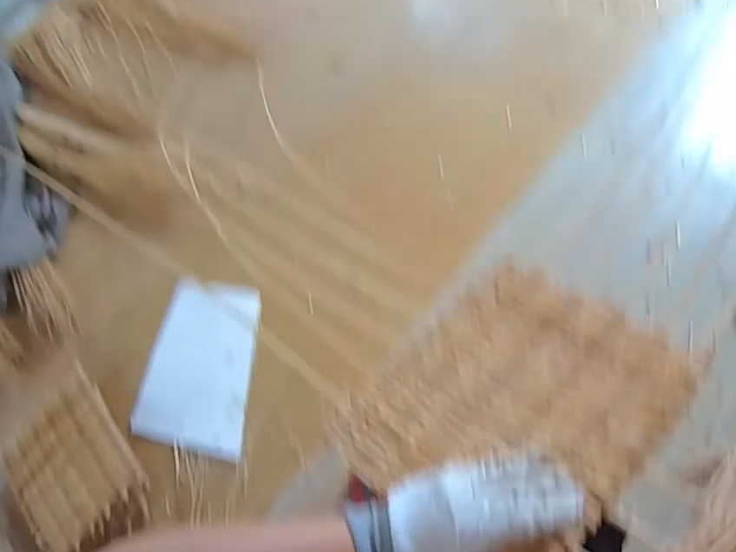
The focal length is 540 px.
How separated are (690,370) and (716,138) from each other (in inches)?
44.06

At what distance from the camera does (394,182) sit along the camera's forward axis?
1.216 meters

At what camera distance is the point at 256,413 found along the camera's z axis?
99.6cm

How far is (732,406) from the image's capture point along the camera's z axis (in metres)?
0.828

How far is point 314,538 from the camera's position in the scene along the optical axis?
37.9 cm

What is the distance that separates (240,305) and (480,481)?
2.707 ft

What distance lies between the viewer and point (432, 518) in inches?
14.95

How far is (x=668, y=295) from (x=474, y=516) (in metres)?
0.815

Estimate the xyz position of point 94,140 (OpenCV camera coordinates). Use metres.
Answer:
(-0.830, -0.400, 1.408)

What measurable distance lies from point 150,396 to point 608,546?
94.4 centimetres

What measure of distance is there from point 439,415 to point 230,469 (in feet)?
1.969

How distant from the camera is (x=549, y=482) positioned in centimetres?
38.5

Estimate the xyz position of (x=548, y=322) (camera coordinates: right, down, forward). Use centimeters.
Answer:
(18.2, 4.7, 52.0)

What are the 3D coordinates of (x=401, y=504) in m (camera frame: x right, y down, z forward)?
(0.021, 0.182, 0.402)

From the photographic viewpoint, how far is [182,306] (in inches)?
45.25

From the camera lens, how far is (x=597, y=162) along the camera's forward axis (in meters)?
1.160

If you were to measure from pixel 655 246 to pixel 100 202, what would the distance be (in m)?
1.348

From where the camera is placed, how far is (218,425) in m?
0.987
